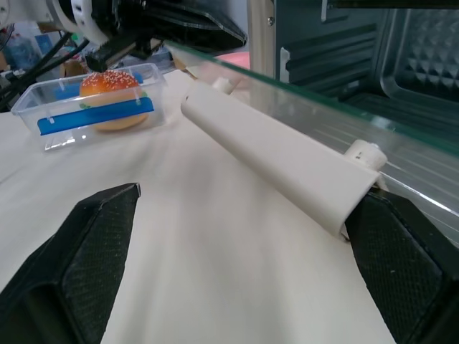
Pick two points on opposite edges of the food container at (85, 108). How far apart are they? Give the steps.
Actual size ≈ 17.6 cm
Edges: (23, 120), (161, 94)
Size in pixels = √((161 − 23)² + (120 − 94)²) = 140 px
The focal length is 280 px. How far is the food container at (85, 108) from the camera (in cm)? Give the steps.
Distance = focal length × actual size / size in pixels = 280 × 17.6 / 140 = 35.2 cm
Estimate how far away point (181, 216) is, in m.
0.257
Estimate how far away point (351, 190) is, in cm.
8.2
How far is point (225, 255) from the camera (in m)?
0.216
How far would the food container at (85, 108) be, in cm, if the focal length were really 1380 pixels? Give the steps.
Distance = focal length × actual size / size in pixels = 1380 × 17.6 / 140 = 173.5 cm
